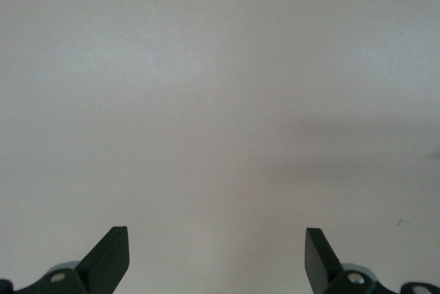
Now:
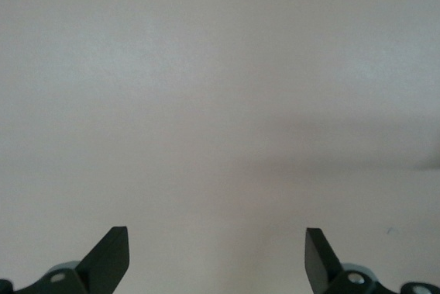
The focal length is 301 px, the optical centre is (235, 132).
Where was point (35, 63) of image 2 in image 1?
[41, 53]
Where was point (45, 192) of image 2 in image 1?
[53, 181]
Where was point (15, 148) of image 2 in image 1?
[24, 138]
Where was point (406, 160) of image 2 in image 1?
[417, 149]
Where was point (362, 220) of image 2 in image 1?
[371, 211]
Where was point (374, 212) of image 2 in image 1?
[383, 203]
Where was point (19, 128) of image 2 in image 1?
[27, 118]
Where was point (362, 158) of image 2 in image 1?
[370, 146]
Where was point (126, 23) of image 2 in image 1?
[129, 12]
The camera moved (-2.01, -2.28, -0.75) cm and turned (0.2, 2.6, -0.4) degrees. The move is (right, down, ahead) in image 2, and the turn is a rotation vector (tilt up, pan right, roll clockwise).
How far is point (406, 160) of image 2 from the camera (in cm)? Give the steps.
Same point in image 1: (417, 149)
Lens distortion: small
Without the rotation = (417, 149) rotated by (-0.2, -2.6, 0.4) degrees = (399, 151)
Parallax in y = 151 - 160 = -9 px, too small to triangulate
Depth ≈ 65.8 cm
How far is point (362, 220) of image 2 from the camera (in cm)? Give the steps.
Same point in image 1: (371, 211)
Lens distortion: small
Without the rotation = (371, 211) rotated by (-0.2, -2.6, 0.4) degrees = (354, 211)
Parallax in y = 211 - 220 = -9 px, too small to triangulate
Depth ≈ 67.5 cm
